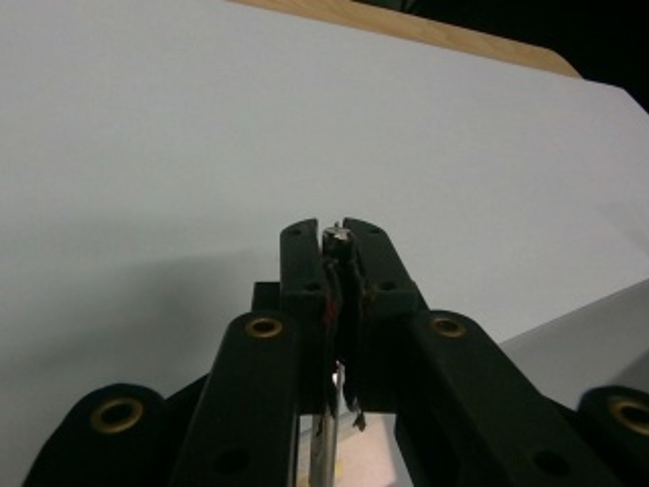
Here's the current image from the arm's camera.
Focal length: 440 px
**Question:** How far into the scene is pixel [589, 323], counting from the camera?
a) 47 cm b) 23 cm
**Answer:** b

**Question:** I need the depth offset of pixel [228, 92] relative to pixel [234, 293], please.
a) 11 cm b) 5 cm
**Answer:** b

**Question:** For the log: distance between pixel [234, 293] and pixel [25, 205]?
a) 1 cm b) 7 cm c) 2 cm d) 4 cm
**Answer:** b

